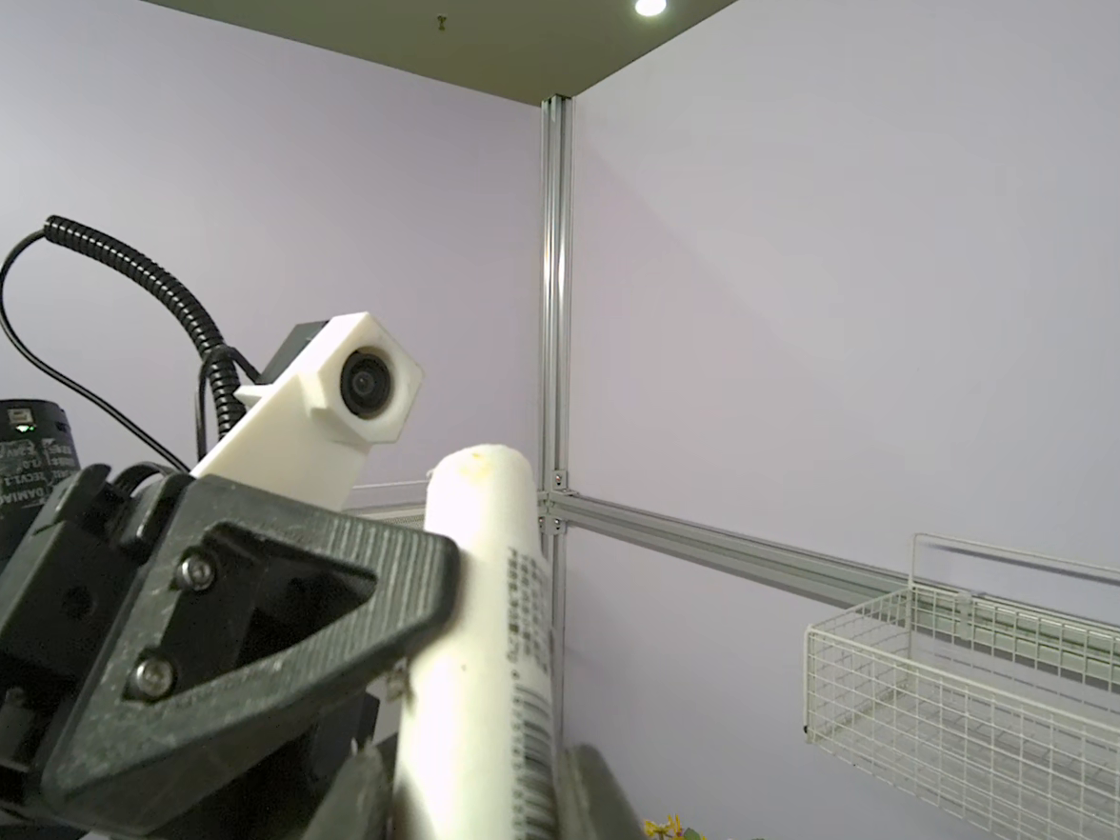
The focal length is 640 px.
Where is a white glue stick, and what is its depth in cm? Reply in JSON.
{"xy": [474, 839], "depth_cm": 7.5}
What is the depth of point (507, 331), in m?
0.926
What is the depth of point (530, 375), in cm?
95.1
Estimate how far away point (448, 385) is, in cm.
88.2
